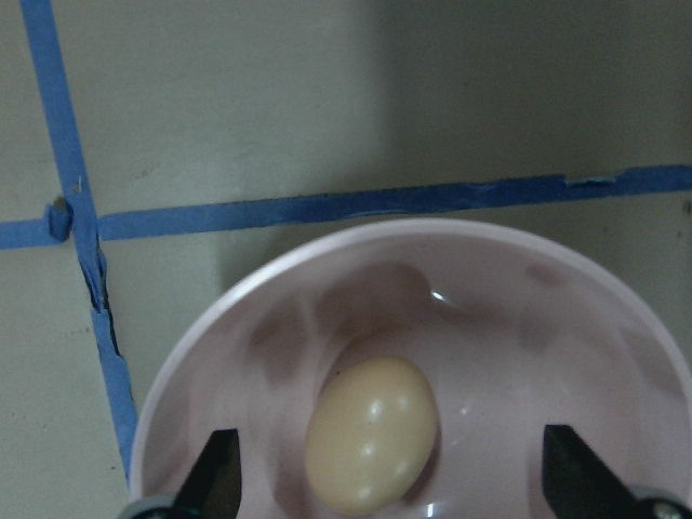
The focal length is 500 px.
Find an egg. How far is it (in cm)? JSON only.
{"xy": [373, 422], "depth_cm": 16.1}
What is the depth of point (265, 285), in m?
0.154
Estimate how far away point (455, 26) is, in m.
0.164
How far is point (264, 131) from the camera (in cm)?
17.0
